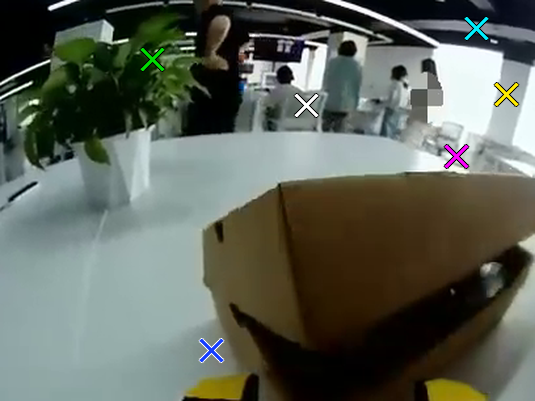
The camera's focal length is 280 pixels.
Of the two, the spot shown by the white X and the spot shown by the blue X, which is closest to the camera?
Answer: spot shown by the blue X
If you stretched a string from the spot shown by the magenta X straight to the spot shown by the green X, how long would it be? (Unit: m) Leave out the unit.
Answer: 5.06
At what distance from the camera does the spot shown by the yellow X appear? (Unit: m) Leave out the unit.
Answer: 3.08
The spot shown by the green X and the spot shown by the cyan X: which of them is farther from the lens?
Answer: spot shown by the cyan X
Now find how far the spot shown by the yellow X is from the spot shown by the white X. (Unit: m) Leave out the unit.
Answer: 3.55
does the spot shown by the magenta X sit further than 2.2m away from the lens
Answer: Yes.
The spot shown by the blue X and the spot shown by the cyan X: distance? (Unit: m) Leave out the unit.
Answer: 4.91
